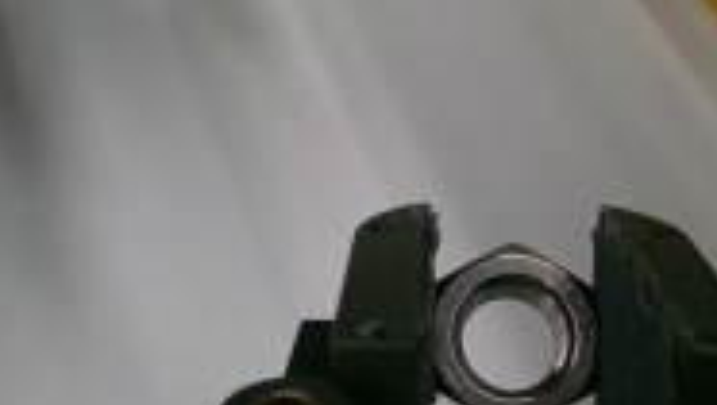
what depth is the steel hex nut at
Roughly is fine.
23 cm.

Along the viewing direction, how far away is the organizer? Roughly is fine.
This photo doesn't show any organizer.

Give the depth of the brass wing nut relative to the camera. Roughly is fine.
The camera can't see the brass wing nut from here.

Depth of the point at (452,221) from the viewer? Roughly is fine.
25 cm, roughly.

